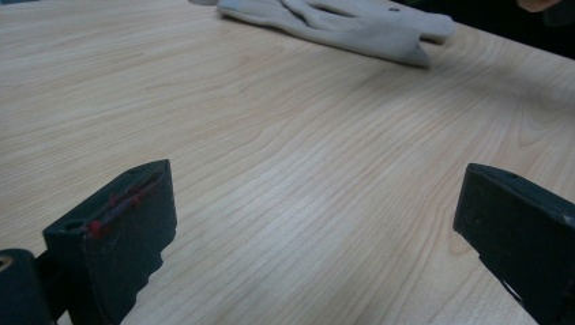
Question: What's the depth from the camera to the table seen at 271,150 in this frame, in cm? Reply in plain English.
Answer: Its depth is about 18.7 cm.

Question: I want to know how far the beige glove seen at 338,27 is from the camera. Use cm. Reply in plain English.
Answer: Somewhere near 34.6 cm.

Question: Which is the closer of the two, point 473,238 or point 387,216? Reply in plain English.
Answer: Point 473,238 is closer to the camera.

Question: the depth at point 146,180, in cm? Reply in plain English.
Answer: Approximately 7.3 cm.

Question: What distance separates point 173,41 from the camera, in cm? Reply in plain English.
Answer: Roughly 29.3 cm from the viewpoint.

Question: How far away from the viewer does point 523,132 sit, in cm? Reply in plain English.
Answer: 22.8 cm.

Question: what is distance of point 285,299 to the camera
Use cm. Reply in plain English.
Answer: 12.1 cm.

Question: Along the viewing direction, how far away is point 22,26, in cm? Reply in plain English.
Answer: Around 28.9 cm.

